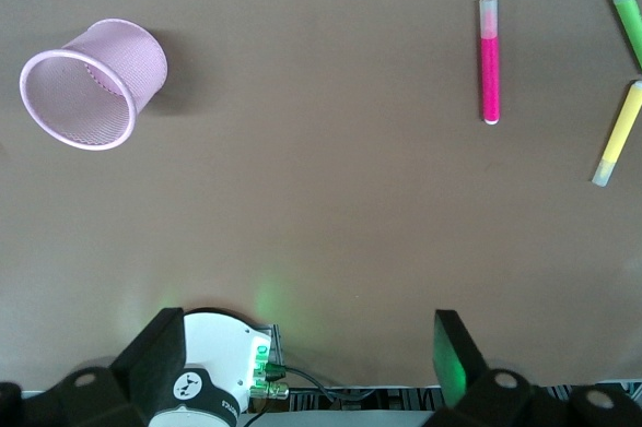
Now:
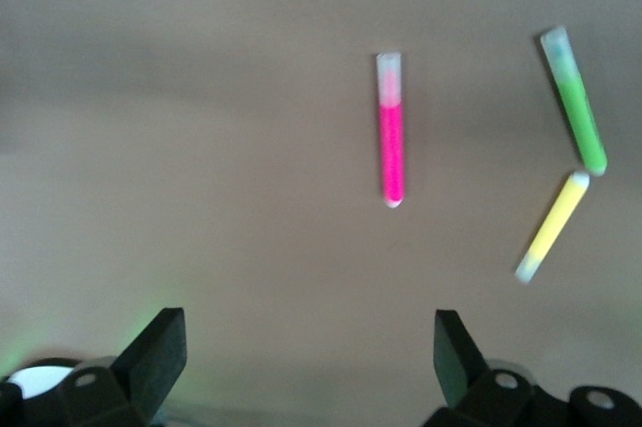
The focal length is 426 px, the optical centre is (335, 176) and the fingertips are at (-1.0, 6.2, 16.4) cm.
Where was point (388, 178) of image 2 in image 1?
[487, 101]
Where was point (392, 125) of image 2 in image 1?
[490, 54]
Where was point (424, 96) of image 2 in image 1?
[514, 29]
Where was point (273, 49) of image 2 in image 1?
[403, 3]
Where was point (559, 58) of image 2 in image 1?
out of view
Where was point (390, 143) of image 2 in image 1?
[489, 70]
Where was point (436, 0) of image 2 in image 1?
out of view
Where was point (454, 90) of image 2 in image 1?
[536, 21]
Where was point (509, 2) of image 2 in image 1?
out of view
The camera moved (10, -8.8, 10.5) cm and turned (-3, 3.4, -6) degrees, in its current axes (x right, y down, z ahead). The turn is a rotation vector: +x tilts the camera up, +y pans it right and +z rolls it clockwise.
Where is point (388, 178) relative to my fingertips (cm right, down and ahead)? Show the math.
In image 1: (487, 101)
Lens distortion: small
Corrected for the turn = (487, 101) rotated by (3, -3.4, 6) degrees = (468, 94)
Disparity in y = 94 - 178 = -84 px
Pixels from centre = 94 - 176 = -82 px
Depth = (focal length * move down - pixels from centre * move ahead) / disparity = (426 * (-8.8) - (-82) * 10.5) / (-84) = (-3748.8 - (-861)) / (-84) = -2887.8 / (-84) = 34.4 cm
Right of the camera = (x - centre x) * depth / focal length = (388 - 335) * 34.4 / 426 = 4.3 cm
Down from the camera = (y - centre y) * depth / focal length = (178 - 176) * 34.4 / 426 = 0.2 cm
From the fingertips = (right, down, depth) - fingertips = (4.3, 0.2, 34.4) - (-1.0, 6.2, 16.4) = (5.3, -6.0, 18.0) cm
Between the fingers? no
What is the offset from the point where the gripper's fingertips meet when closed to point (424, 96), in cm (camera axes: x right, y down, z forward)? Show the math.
In image 1: (514, 29)
Lens distortion: small
Corrected for the turn = (514, 29) rotated by (3, -3.4, 6) degrees = (503, 26)
Disparity in x = 503 - 424 = 79 px
Pixels from centre = 503 - 335 = 168 px
Depth = (focal length * move right - pixels from centre * move ahead) / disparity = (426 * 10 - 168 * 10.5) / 79 = (4260 - 1764) / 79 = 2496 / 79 = 31.6 cm
Right of the camera = (x - centre x) * depth / focal length = (424 - 335) * 31.6 / 426 = 6.6 cm
Down from the camera = (y - centre y) * depth / focal length = (96 - 176) * 31.6 / 426 = -5.9 cm
From the fingertips = (right, down, depth) - fingertips = (6.6, -5.9, 31.6) - (-1.0, 6.2, 16.4) = (7.6, -12.1, 15.2) cm
Between the fingers? no
